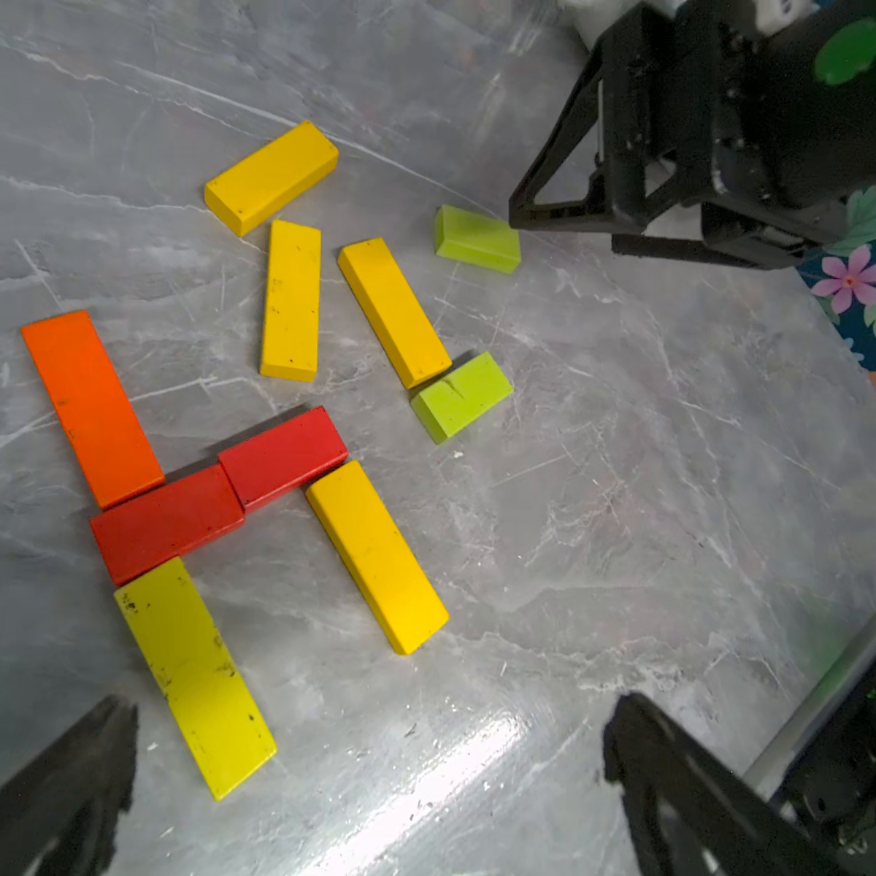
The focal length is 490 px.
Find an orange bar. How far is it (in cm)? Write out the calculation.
Pixel: (98, 417)
Endpoints: (52, 318), (134, 496)
Apparent size = sqrt((134 - 52)**2 + (496 - 318)**2) = 196 px
True size ~ 9.0 cm
Distance from the camera = focal length * true size / apparent size = 490 * 9.0 / 196 = 22.5 cm
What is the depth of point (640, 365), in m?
0.375
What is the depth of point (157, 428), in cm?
24.5
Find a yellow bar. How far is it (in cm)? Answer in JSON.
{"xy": [229, 740], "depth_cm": 20.2}
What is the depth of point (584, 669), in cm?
27.8
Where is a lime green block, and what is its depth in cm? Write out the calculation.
Pixel: (477, 239)
Endpoints: (435, 228), (520, 250)
Apparent size = sqrt((520 - 435)**2 + (250 - 228)**2) = 88 px
True size ~ 6.5 cm
Distance from the camera = focal length * true size / apparent size = 490 * 6.5 / 88 = 36.2 cm
